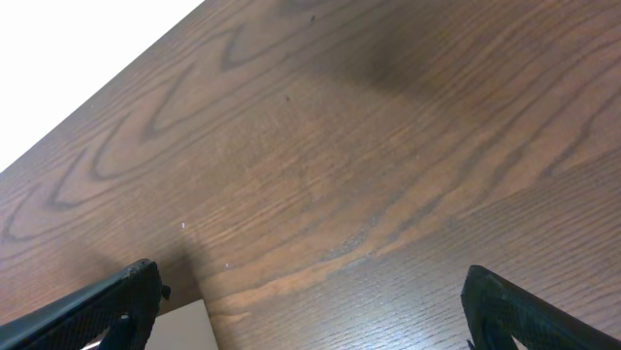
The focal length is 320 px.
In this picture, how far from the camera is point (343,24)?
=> 30.9cm, roughly.
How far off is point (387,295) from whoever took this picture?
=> The depth is 27.1cm.
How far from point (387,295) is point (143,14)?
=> Just about 39.5cm.
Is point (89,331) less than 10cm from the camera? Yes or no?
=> Yes.
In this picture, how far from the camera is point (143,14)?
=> The depth is 35.7cm.
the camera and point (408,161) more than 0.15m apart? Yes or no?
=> Yes.
